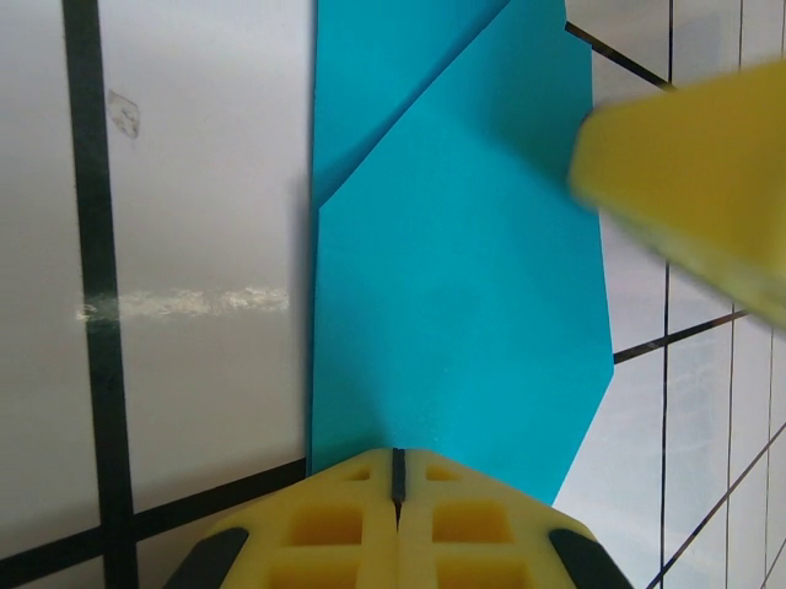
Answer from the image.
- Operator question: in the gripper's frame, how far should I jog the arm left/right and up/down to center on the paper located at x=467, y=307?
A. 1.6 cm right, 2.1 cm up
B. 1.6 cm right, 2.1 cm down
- A. 1.6 cm right, 2.1 cm up
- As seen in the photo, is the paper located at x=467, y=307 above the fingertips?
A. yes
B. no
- A. yes
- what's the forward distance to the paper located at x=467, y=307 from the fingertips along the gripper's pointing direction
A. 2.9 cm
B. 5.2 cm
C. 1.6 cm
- A. 2.9 cm
